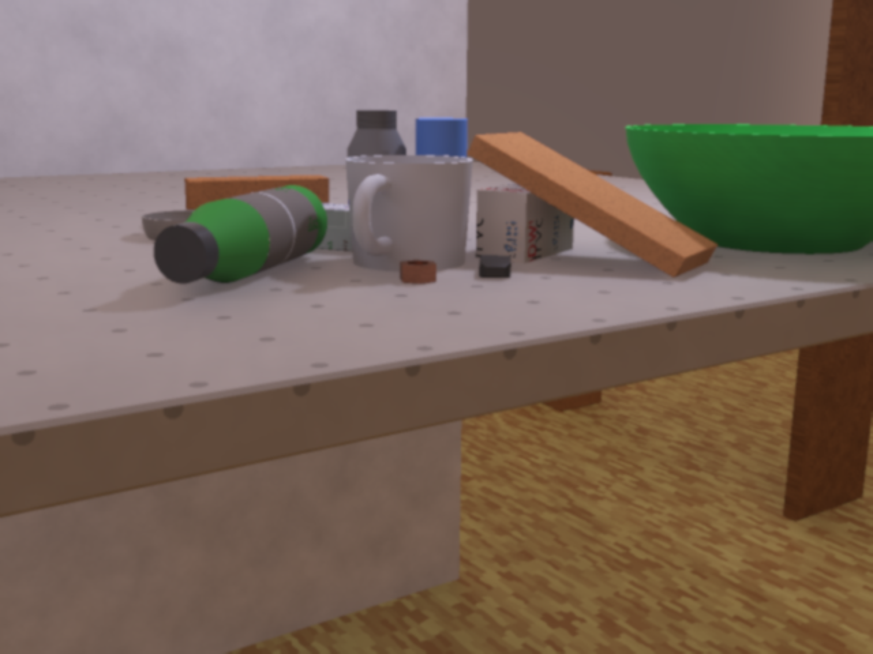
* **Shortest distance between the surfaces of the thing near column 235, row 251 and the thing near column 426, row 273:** 3 inches
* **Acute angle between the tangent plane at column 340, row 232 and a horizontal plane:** 90 degrees
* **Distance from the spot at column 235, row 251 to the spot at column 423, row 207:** 5 inches
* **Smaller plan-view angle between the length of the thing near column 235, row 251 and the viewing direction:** 16 degrees
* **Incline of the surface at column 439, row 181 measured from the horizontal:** 87 degrees
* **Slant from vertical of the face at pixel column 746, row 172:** 26 degrees
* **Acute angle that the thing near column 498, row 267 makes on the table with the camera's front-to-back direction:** 4 degrees
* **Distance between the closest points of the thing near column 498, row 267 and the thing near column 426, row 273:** 1 inch
